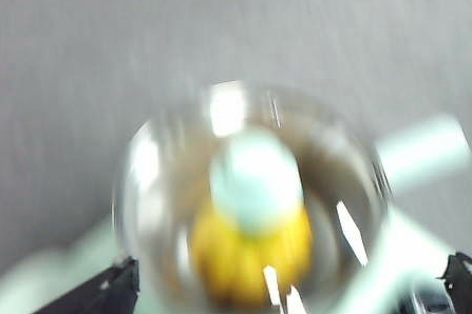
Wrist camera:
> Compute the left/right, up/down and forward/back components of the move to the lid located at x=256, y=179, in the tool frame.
2.0 cm to the left, 2.4 cm down, 11.5 cm forward
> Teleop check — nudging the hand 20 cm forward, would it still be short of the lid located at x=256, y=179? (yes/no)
No
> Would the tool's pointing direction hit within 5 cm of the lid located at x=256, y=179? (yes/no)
Yes
